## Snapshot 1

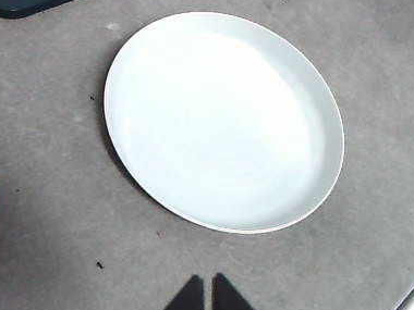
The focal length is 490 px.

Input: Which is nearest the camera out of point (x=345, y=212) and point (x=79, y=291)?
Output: point (x=79, y=291)
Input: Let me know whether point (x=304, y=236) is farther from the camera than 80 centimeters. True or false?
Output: false
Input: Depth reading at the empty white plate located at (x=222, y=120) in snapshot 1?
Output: 38.1 centimeters
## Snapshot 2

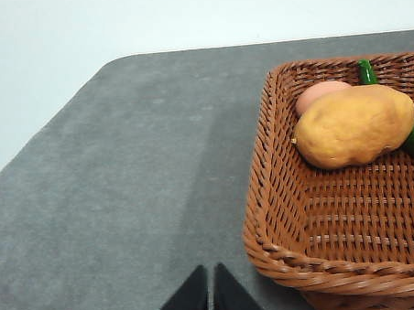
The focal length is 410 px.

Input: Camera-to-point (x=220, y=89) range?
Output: 56.5 centimeters
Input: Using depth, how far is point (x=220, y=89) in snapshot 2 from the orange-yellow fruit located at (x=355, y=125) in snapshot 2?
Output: 27.9 centimeters
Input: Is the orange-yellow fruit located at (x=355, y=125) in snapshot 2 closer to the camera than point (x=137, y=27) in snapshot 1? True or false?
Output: true
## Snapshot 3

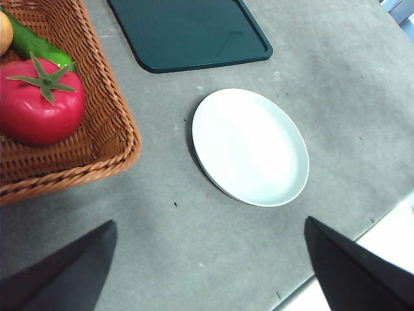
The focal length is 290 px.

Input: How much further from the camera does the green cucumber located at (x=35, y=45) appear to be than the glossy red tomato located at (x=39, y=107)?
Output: 6.8 centimeters
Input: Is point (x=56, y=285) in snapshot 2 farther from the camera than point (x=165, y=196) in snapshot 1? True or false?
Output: false
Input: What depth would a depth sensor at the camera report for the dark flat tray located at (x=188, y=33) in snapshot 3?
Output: 48.4 centimeters
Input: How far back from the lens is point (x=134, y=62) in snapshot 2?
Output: 74.3 centimeters
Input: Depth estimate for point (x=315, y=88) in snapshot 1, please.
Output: 40.8 centimeters
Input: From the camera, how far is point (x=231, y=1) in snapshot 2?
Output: 68.7 centimeters
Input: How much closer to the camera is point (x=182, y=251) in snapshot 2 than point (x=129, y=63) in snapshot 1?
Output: 7.1 centimeters
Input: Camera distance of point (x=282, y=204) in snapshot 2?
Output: 26.6 centimeters
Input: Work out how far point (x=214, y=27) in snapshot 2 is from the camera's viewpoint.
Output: 70.9 centimeters
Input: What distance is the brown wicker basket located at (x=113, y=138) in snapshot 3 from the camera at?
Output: 30.1 centimeters
